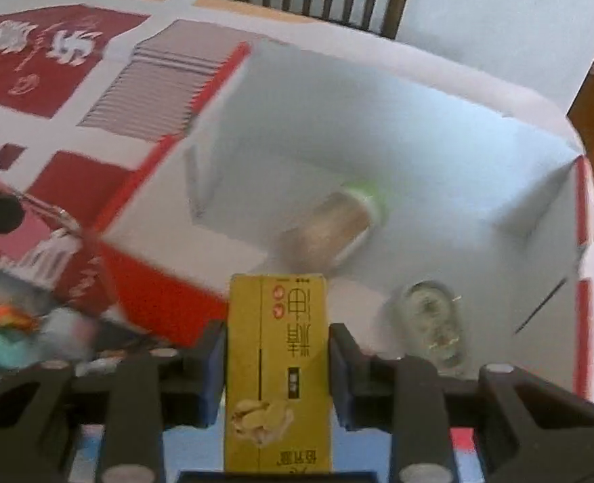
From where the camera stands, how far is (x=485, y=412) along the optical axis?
0.274 ft

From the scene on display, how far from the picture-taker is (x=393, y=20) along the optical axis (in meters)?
1.176

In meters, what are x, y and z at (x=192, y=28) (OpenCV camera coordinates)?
(-0.125, -0.255, 0.560)

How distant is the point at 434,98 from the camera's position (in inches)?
14.23

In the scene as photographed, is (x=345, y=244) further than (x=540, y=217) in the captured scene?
No

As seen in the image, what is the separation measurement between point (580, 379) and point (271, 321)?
19.5 cm

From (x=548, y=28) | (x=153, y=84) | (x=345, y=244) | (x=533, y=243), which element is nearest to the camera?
(x=345, y=244)

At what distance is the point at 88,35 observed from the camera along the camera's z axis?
20.46 inches

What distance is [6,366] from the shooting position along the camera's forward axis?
0.968 ft

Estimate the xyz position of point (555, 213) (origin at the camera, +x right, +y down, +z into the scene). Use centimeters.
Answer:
(20.4, -2.0, 36.2)

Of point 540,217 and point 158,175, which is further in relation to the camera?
point 540,217

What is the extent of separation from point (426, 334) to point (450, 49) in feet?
3.646

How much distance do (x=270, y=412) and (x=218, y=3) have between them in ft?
2.001

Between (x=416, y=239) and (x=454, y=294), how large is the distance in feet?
0.188

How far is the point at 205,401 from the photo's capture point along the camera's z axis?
0.097 m

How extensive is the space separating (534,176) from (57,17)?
0.582 meters

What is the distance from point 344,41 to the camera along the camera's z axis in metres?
0.576

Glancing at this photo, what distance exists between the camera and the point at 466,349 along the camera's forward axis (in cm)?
33.9

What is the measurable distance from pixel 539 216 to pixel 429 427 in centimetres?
37.9

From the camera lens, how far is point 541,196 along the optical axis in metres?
0.383

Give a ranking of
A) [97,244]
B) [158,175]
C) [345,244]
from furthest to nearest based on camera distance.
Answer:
[345,244] > [158,175] > [97,244]

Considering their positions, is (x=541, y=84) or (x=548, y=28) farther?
(x=541, y=84)

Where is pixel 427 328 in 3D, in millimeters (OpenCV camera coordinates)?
(92, 62, 346)
